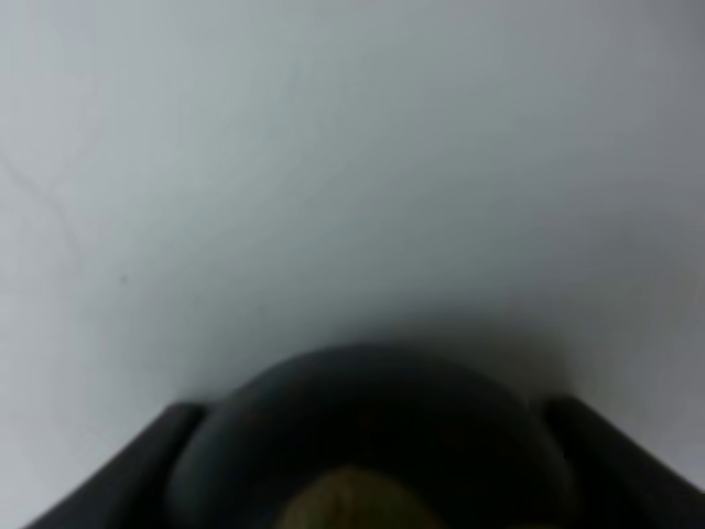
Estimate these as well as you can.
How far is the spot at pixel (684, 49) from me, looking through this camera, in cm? 11.7
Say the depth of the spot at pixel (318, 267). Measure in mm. 124
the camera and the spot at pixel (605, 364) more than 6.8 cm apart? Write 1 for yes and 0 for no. 1
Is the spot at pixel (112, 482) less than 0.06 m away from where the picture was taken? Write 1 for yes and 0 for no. 0
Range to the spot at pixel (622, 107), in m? 0.119
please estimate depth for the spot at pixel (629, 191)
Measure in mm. 124
